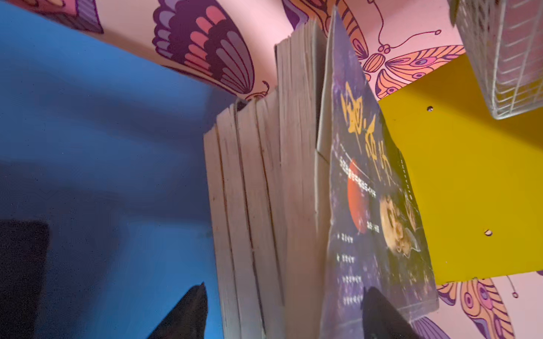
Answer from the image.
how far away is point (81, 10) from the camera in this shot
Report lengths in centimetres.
Approximately 23.4 cm.

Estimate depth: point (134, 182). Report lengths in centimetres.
Around 13.1 cm.

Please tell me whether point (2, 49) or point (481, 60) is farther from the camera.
Probably point (481, 60).

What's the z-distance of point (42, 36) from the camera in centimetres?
I'd estimate 12.1 cm.

